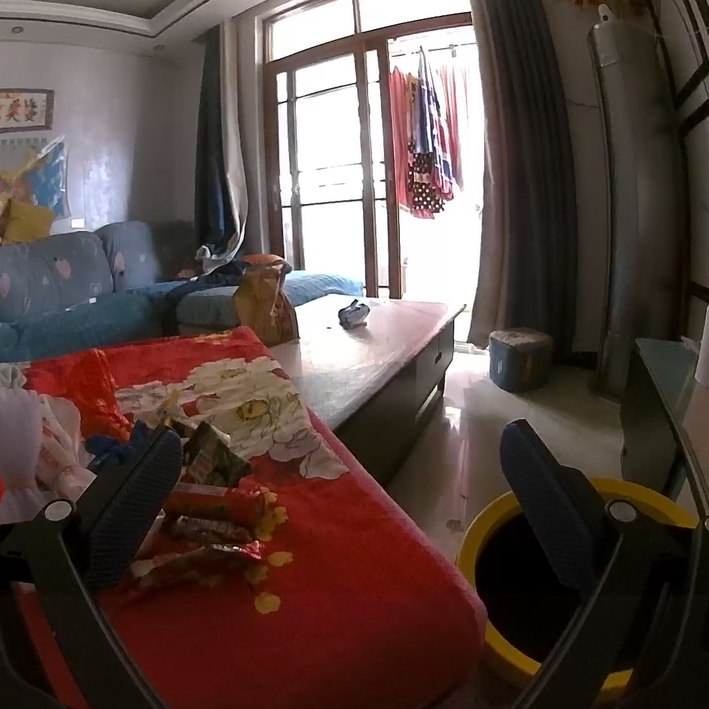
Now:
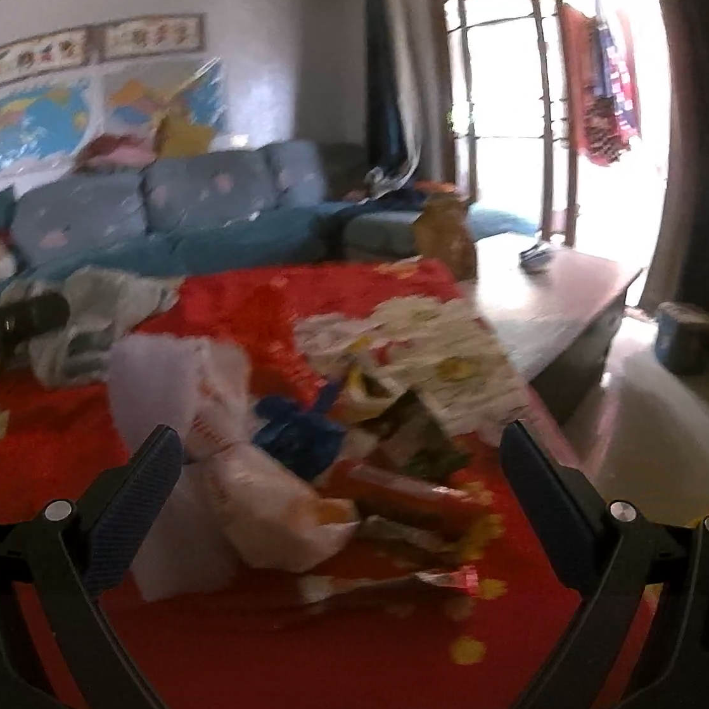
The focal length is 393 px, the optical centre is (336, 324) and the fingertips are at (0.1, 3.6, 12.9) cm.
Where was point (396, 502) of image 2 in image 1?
[194, 502]
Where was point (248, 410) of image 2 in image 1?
[80, 445]
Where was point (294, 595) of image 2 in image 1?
[129, 575]
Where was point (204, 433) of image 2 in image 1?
[50, 461]
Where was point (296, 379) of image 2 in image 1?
[118, 426]
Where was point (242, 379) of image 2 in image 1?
[76, 425]
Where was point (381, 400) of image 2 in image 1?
[187, 438]
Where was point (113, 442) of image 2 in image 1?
out of view
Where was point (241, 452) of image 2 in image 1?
[75, 472]
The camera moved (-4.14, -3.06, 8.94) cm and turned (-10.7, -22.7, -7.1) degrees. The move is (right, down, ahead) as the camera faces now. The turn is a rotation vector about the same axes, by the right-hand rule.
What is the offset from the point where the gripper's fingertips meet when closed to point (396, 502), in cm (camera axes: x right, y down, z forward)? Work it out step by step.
Match in image 1: (194, 502)
Lens distortion: too large to triangulate
Depth ≈ 21.6 cm
Right of the camera ≈ 3.6 cm
Down from the camera ≈ 10.6 cm
Offset = (right, down, depth) − fingertips = (3.6, 10.6, 21.6) − (0.1, 3.6, 12.9) = (3.5, 7.0, 8.7) cm
Would the fingertips close on that exact spot? no
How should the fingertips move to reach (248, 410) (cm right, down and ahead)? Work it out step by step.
Match in image 1: (80, 445)
Lens distortion: too large to triangulate
Depth ≈ 25.9 cm
Right of the camera ≈ -6.0 cm
Down from the camera ≈ 5.9 cm
Offset = (right, down, depth) − fingertips = (-6.0, 5.9, 25.9) − (0.1, 3.6, 12.9) = (-6.1, 2.3, 13.0) cm
Would the fingertips close on that exact spot? no
